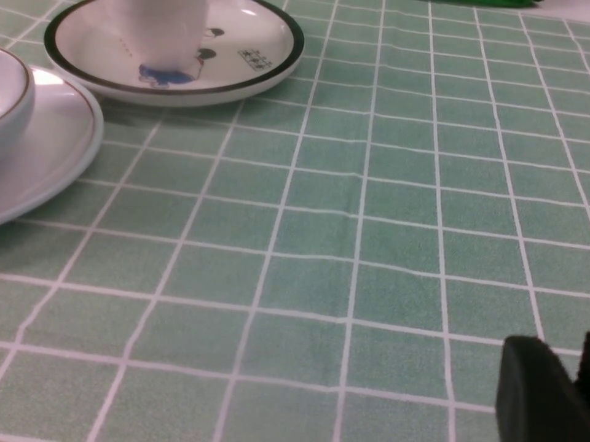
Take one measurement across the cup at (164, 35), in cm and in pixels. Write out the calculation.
Real size ≈ 5.7 cm
Opposite edges: (120, 35), (203, 35)
Apparent size = 203 − 120 = 83 px
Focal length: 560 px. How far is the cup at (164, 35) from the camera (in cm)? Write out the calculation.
Depth = focal length × real size ÷ apparent size = 560 × 5.7 ÷ 83 = 38.5 cm
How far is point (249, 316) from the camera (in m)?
0.272
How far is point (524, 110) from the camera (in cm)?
44.6
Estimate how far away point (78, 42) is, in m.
0.426
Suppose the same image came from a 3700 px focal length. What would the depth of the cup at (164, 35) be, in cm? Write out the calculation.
Depth = focal length × real size ÷ apparent size = 3700 × 5.7 ÷ 83 = 254.1 cm
